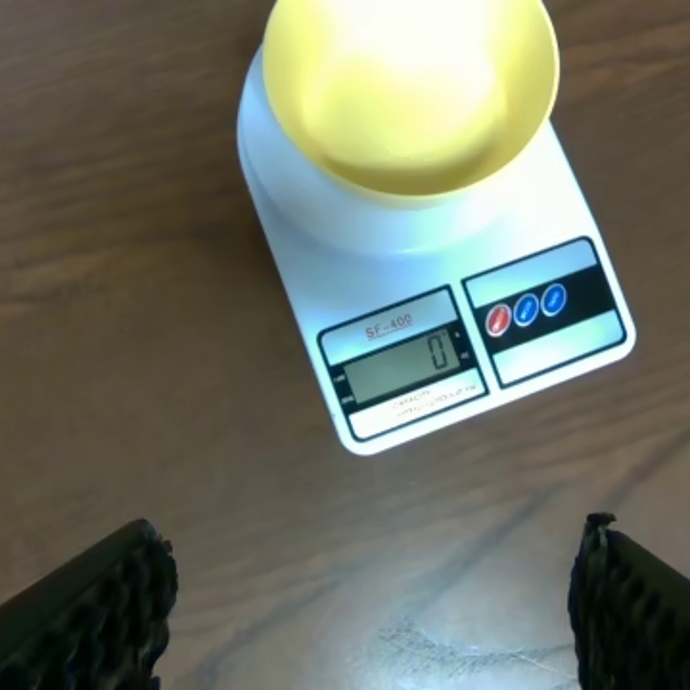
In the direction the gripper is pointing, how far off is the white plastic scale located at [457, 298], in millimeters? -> About 205 mm along the axis.
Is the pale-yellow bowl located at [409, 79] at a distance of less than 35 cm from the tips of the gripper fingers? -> Yes.
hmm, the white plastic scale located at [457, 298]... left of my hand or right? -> Right, that's it.
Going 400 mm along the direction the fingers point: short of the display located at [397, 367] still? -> No.
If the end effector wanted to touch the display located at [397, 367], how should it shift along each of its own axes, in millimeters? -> Measured from the fingertips in the tool frame, the display located at [397, 367] lies 9 mm right, 65 mm down and 187 mm forward.
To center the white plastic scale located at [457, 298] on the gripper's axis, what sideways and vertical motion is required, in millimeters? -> Move the gripper 37 mm right and 38 mm down.
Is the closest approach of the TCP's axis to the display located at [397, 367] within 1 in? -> No.
